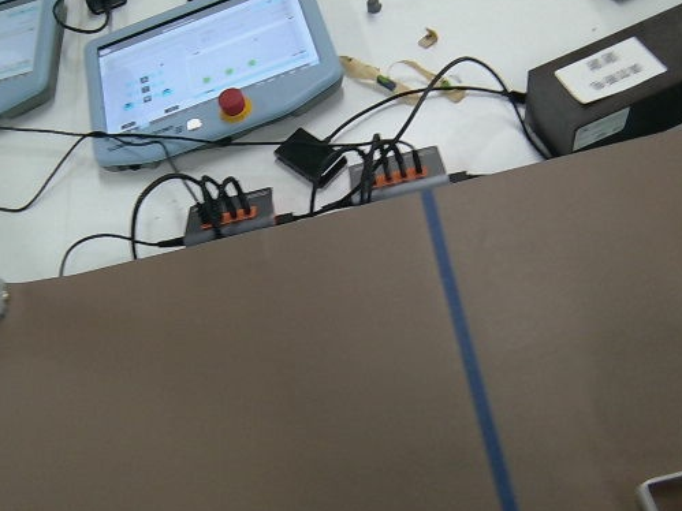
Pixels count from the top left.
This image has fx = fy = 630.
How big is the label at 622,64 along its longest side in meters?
0.080 m
